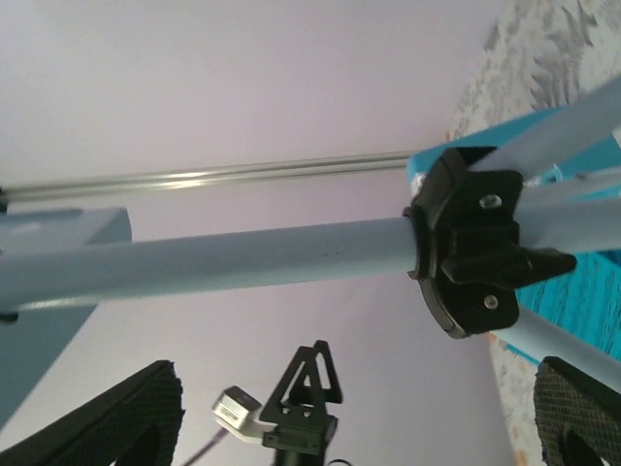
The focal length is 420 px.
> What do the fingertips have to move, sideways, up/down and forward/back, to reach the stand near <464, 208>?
3.0 cm right, 2.6 cm up, 4.6 cm forward
